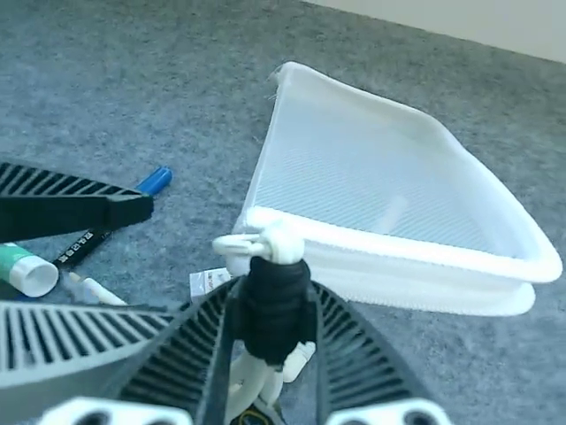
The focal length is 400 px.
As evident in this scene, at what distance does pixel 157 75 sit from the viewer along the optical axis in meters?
0.381

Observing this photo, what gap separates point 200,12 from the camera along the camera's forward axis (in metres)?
0.461

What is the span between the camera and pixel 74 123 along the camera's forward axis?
1.099 feet

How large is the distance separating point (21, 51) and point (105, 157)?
20.8cm

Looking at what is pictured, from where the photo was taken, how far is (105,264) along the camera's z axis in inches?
9.60

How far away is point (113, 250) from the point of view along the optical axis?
25.0cm

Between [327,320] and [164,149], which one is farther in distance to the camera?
[164,149]

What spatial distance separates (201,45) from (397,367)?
0.406 metres

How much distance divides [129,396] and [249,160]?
0.239 m

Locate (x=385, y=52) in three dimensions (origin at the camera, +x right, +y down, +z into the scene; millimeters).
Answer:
(94, -164, 410)

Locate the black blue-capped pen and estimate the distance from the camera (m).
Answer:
(88, 243), 0.250 m

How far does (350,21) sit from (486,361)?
14.98 inches

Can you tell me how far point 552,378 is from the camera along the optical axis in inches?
7.95

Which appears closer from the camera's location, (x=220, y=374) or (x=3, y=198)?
(x=220, y=374)

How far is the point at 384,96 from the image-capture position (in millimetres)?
361

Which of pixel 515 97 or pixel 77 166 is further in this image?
pixel 515 97

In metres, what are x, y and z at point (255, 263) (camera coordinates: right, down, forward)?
(-0.011, 0.014, 0.114)

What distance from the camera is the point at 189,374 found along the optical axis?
0.283 ft
